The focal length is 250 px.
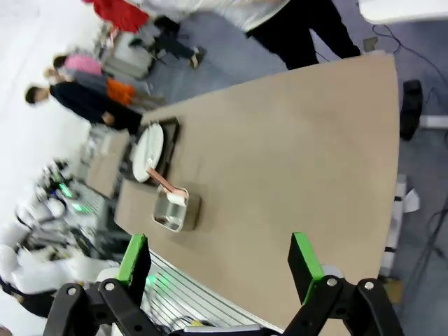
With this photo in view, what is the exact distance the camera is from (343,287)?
0.319 ft

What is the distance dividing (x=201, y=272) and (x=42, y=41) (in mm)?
5400

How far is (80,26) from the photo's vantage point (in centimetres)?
407.0

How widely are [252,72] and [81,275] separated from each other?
2.05 metres

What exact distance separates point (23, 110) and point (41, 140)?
69.7 cm

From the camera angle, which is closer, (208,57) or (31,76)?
(208,57)

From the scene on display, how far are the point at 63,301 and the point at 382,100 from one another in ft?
1.77

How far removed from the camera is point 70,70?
274.8 cm

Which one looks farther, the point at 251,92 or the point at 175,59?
the point at 175,59

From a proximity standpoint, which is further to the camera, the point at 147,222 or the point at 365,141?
the point at 147,222

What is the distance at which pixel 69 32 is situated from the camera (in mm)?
3925

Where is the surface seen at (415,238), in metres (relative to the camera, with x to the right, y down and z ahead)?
(0.871, 0.296, 0.904)

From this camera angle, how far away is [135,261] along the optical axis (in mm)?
116

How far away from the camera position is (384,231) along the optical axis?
365mm

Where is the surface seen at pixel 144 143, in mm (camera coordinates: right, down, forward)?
(-374, -137, 1133)

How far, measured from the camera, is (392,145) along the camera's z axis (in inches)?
15.27

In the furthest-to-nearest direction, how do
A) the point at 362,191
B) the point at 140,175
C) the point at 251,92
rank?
the point at 140,175, the point at 251,92, the point at 362,191

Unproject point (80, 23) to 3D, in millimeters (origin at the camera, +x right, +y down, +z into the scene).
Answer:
(-2994, -3093, 4051)

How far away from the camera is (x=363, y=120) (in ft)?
1.45

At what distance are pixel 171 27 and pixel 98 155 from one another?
9.669ft

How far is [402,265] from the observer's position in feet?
2.99

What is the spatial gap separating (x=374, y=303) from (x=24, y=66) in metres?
5.49

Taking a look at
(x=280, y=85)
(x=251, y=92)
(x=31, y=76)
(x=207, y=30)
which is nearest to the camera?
(x=280, y=85)
